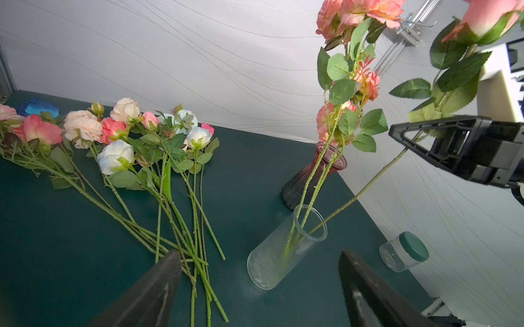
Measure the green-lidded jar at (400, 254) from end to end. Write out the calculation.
Actual span ~ 12.8 cm
Edge pixels: (385, 264), (421, 241)
Apparent span = sqrt((421 - 385)**2 + (264 - 241)**2) = 43 px
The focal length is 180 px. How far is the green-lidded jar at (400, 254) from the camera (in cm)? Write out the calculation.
Depth = focal length * actual span / apparent span = 180 * 12.8 / 43 = 53.6 cm
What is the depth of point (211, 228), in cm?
44.5
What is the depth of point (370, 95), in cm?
27.9
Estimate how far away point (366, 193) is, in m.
0.827
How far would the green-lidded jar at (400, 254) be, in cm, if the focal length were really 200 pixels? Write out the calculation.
Depth = focal length * actual span / apparent span = 200 * 12.8 / 43 = 59.5 cm
